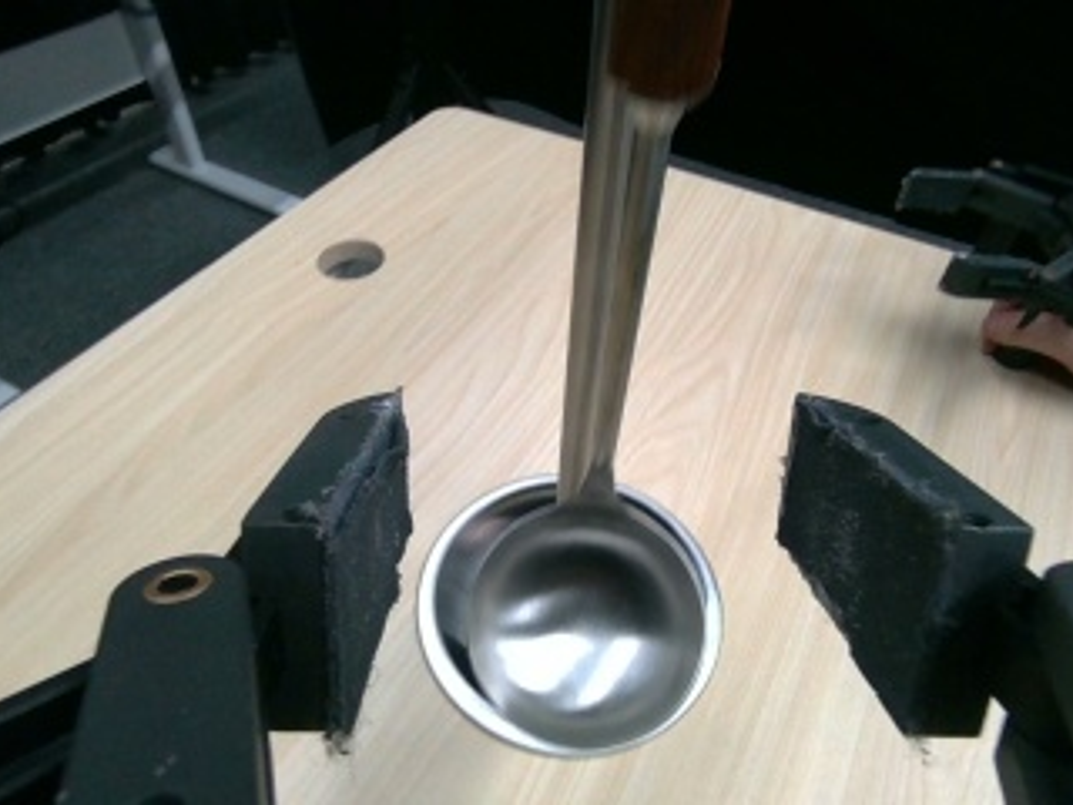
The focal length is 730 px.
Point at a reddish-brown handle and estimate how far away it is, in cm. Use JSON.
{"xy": [672, 72], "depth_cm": 11.1}
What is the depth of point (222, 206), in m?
1.876
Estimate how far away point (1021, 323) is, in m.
0.430
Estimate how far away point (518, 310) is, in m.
0.513
